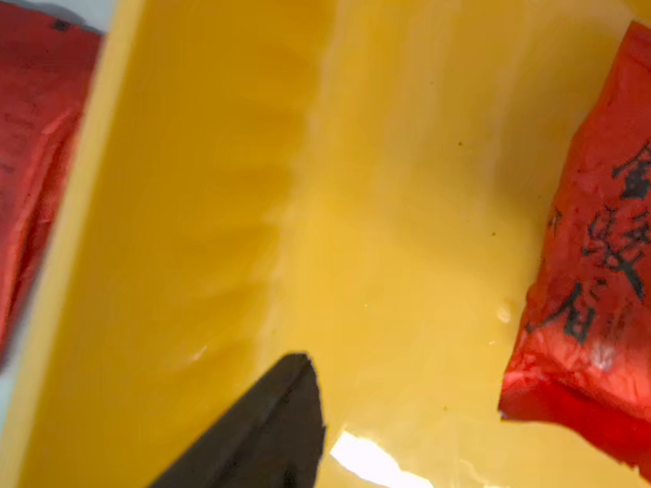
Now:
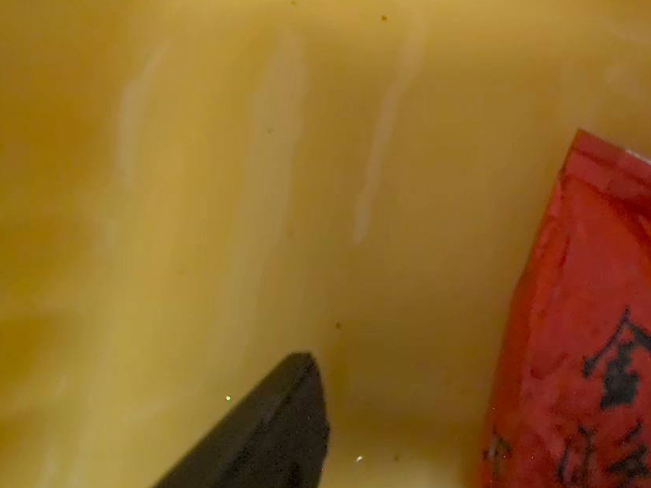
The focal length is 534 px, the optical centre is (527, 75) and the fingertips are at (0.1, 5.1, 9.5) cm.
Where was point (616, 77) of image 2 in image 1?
out of view
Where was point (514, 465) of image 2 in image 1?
[563, 223]
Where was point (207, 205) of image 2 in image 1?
[382, 58]
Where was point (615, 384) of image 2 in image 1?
[633, 185]
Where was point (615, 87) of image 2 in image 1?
out of view
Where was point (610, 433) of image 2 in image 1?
[626, 213]
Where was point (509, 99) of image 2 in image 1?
out of view
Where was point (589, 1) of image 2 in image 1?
out of view
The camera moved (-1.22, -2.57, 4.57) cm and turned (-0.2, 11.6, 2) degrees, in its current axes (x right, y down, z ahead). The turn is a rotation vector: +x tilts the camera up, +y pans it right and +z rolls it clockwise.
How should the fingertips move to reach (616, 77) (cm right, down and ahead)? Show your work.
In image 1: out of view, so can't triangulate
Estimated depth ≈ 11.5 cm
Right of the camera = (x − centre x) × depth / focal length = (616 − 527) × 11.5 / 534 = 1.9 cm
Down from the camera = (y − centre y) × depth / focal length = (77 − 75) × 11.5 / 534 = 0.0 cm
From the fingertips = (right, down, depth) − fingertips = (1.9, 0.0, 11.5) − (0.1, 5.1, 9.5) = (1.8, -5.1, 2.0) cm
If I closed now, would that point be between the fingertips? no
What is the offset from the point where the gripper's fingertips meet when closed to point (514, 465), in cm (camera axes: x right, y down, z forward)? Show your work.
In image 1: (563, 223)
Lens distortion: small
Without the rotation = (563, 223) rotated by (0.2, -11.6, -2) degrees = (460, 222)
Disparity in y = 222 − 465 = -243 px
Pixels from centre = 222 − 75 = 147 px
Depth = (focal length × move down − pixels from centre × move ahead) / disparity = (534 × (-2.57) − 147 × 4.57) / (-243) = (-1372.38 − 671.79) / (-243) = -2044.17 / (-243) = 8.4 cm
Right of the camera ≈ -0.2 cm
Down from the camera ≈ 5.7 cm
From the fingertips = (right, down, depth) − fingertips = (-0.2, 5.7, 8.4) − (0.1, 5.1, 9.5) = (-0.3, 0.6, -1.1) cm
If I closed now, would that point be between the fingertips? yes
